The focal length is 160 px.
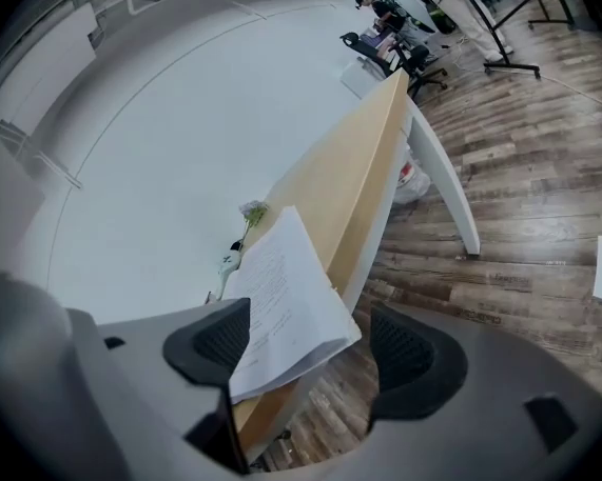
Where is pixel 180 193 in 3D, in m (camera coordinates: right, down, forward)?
(-0.770, -0.286, 0.858)

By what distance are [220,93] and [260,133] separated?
1.623 feet

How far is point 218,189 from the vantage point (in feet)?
3.12

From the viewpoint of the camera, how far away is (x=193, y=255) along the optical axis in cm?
91.4

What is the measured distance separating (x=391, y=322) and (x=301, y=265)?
79 millimetres

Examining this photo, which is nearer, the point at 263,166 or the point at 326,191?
the point at 326,191

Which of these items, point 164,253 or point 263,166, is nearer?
point 164,253

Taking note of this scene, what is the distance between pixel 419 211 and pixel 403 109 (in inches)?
35.03

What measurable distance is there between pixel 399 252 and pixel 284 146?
1100 mm

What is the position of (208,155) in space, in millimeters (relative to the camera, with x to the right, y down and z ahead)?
(-633, -560, 903)

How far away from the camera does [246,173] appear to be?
1011mm

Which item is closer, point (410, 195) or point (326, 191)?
point (326, 191)

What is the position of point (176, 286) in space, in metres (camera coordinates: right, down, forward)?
(-0.797, 0.309, 0.875)

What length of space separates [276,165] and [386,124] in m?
1.08

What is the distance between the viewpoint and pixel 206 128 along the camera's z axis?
873 millimetres

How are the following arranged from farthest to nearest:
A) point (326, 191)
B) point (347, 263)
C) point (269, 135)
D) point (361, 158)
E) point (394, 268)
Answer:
point (269, 135), point (394, 268), point (326, 191), point (361, 158), point (347, 263)

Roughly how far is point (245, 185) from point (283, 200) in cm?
73.5

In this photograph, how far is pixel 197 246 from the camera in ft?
3.03

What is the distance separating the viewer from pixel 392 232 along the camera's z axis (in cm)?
95.0

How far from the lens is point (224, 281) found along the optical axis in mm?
511

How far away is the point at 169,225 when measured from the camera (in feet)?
2.77

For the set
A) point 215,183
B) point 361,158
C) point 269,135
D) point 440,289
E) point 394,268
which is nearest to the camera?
point 361,158

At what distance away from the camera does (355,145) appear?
175 mm
